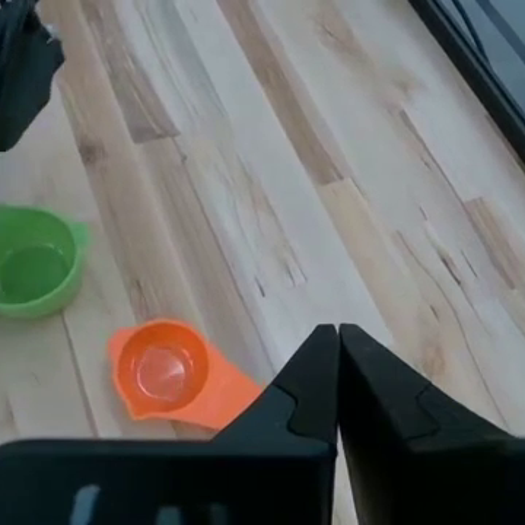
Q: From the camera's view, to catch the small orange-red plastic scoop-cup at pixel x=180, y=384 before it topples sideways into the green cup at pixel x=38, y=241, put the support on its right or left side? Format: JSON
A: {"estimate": "left"}
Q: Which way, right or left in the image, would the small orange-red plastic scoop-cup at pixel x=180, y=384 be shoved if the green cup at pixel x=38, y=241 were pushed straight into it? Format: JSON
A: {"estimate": "right"}
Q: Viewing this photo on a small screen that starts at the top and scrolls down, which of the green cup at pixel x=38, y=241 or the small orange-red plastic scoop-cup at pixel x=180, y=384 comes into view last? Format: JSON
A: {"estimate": "the small orange-red plastic scoop-cup"}
